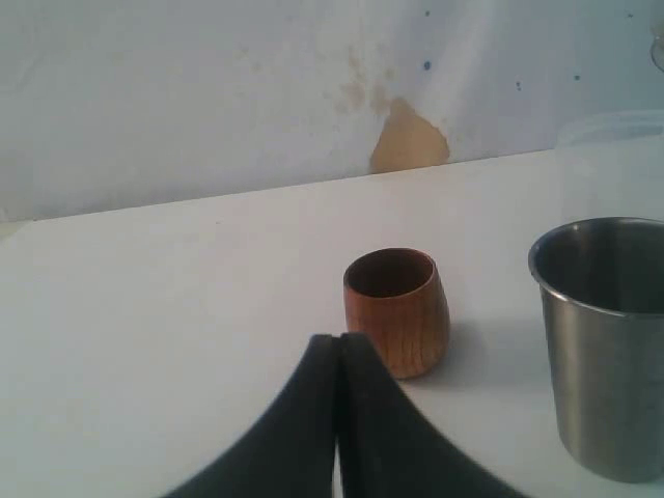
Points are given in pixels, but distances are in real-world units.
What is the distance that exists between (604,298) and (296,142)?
50.6 cm

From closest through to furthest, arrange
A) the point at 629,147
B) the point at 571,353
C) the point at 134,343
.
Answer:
the point at 571,353, the point at 134,343, the point at 629,147

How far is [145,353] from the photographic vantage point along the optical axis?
0.443 metres

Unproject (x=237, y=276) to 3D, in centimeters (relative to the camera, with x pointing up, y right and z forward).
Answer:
(-5.2, -9.8, 53.4)

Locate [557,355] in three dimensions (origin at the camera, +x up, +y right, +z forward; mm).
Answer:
(-63, 112, 253)

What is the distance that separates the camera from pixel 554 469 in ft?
0.907

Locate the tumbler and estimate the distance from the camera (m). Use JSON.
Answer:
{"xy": [607, 343], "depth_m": 0.222}

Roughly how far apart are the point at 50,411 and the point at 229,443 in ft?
0.532

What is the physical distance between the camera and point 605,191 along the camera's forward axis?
0.548 m

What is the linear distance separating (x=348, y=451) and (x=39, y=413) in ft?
1.288

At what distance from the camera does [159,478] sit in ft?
1.058

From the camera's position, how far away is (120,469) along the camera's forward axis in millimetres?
335

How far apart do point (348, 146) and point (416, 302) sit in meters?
0.425

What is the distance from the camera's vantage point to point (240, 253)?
578 millimetres

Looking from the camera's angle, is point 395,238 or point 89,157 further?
point 89,157

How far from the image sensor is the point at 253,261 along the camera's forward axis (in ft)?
1.820

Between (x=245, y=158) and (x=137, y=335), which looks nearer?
(x=137, y=335)

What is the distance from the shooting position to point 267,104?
0.705m

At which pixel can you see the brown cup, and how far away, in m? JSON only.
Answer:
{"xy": [396, 309], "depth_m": 0.322}
